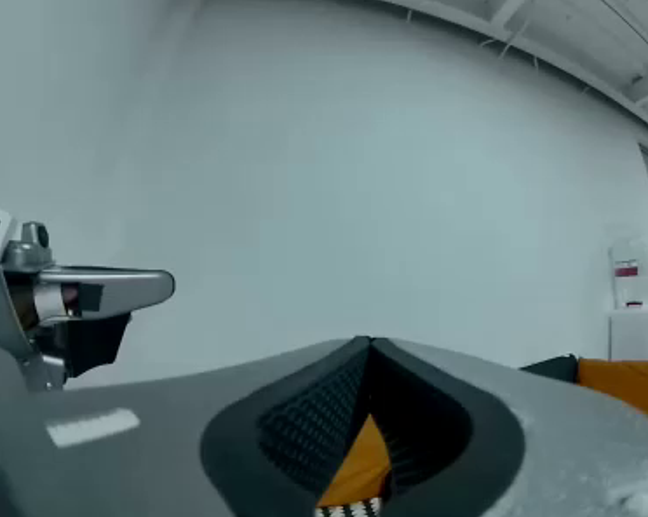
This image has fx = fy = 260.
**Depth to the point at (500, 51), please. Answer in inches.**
Roughly 48.3in from the viewpoint.

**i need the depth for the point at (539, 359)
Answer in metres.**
Maybe 1.046m.

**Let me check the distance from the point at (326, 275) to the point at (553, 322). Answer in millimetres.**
About 1201mm.

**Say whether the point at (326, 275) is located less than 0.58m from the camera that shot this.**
no

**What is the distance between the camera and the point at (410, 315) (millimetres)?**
Approximately 1030mm.

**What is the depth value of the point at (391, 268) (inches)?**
I'd say 41.2in.

